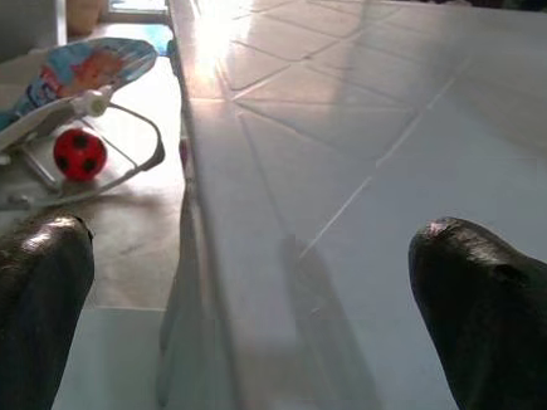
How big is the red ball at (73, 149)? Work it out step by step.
Actual size ≈ 14.2 cm
Edge pixels: (59, 135), (97, 173)
Size in the image = √((97 − 59)² + (173 − 135)²) = 54 px
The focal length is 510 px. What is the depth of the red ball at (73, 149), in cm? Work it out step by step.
Depth = focal length × actual size / size in the image = 510 × 14.2 / 54 = 134.1 cm
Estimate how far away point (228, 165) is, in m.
0.258
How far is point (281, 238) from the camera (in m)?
0.212
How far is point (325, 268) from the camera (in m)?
0.199
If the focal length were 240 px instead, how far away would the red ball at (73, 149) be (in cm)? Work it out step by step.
Depth = focal length × actual size / size in the image = 240 × 14.2 / 54 = 63.1 cm
